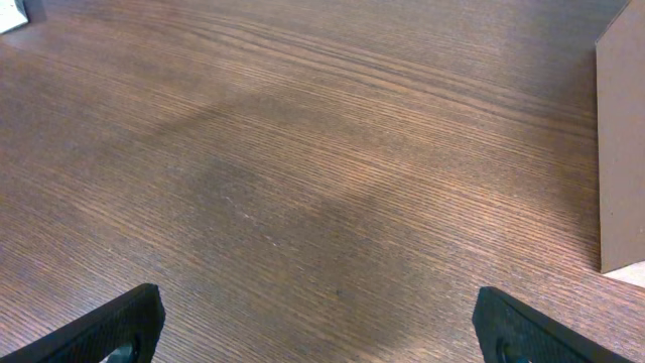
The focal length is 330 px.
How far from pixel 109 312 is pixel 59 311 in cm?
15.4

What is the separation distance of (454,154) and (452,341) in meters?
0.113

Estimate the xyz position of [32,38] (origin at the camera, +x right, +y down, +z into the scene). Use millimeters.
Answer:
(-277, -137, 313)

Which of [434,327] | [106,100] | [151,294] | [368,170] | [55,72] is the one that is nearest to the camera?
[151,294]

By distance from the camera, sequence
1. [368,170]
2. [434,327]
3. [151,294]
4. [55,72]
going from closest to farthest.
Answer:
[151,294], [434,327], [368,170], [55,72]

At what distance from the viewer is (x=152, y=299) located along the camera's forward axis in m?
0.090

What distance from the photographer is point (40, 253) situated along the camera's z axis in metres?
0.201

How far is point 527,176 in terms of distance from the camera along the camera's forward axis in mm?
203

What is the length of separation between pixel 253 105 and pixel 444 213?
157 mm

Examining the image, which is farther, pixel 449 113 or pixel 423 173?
pixel 449 113

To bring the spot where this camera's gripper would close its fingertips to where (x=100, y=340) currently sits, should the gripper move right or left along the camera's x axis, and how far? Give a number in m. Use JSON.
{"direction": "left", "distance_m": 0.047}

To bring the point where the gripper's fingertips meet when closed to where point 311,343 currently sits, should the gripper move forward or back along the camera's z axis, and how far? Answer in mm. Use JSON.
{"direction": "forward", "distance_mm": 71}

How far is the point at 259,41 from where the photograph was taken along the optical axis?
285mm

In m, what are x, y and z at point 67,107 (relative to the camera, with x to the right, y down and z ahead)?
(-0.205, -0.059, 0.263)

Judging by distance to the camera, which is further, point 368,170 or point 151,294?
point 368,170

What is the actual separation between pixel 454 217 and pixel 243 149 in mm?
145

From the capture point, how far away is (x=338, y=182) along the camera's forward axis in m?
0.211

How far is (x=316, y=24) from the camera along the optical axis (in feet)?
0.963

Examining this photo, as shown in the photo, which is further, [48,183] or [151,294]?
[48,183]

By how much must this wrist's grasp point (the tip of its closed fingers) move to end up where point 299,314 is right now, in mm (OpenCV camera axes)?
(-10, 36, 78)

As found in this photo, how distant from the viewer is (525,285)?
0.172 metres

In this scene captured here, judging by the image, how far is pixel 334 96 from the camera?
24.8 centimetres

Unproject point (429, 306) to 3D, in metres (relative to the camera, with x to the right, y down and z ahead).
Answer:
(0.058, 0.066, 0.171)

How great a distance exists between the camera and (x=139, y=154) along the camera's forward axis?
233mm

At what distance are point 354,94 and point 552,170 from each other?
0.464 feet

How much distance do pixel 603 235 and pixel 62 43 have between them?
1.475ft

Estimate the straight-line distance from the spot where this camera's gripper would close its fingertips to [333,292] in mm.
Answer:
87
